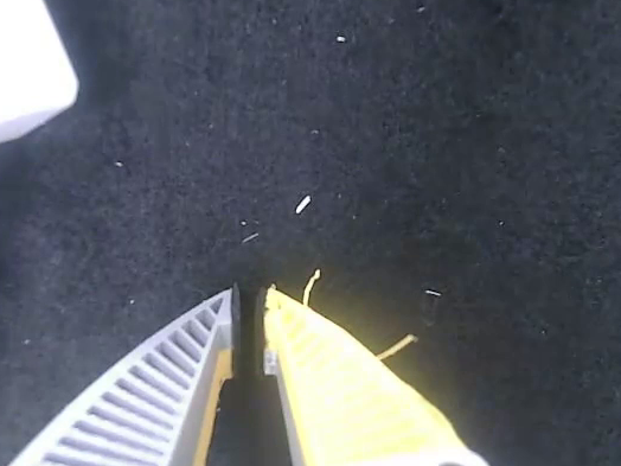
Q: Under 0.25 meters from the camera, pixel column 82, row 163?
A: Yes
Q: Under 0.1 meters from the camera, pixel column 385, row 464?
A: Yes
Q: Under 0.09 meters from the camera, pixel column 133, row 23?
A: No
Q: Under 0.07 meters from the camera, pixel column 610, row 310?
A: No
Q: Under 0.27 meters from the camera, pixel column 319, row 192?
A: Yes
